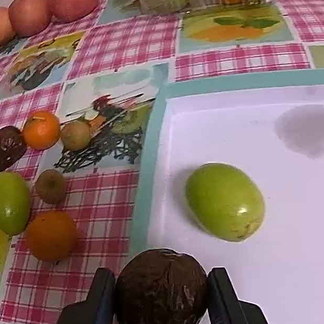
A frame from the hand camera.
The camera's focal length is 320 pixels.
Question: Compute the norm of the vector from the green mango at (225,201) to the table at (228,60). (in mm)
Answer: About 166 mm.

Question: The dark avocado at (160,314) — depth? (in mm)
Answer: About 102 mm.

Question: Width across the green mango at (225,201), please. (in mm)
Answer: About 49 mm.

